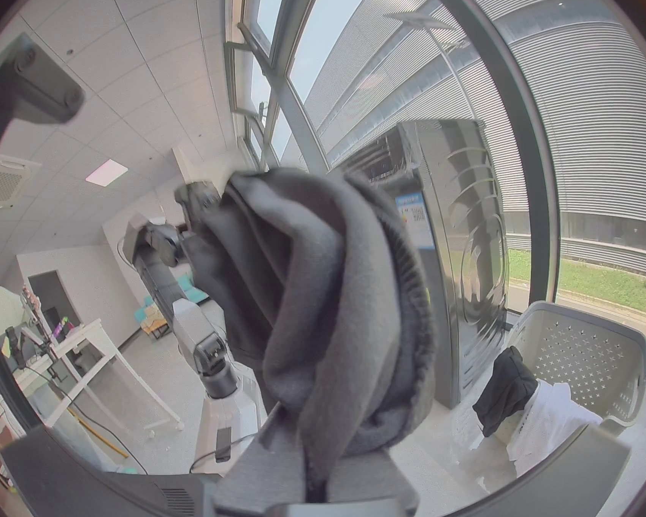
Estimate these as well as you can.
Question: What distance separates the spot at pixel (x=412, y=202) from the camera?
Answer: The depth is 35.8 cm.

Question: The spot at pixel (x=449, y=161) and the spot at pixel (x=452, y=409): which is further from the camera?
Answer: That's the spot at pixel (x=452, y=409).

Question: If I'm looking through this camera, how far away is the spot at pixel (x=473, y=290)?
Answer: I'd say 42.7 cm.

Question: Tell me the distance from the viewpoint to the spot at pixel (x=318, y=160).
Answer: I'd say 166.7 cm.

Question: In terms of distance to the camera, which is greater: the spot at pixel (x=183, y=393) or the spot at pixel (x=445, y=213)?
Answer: Probably the spot at pixel (x=183, y=393).

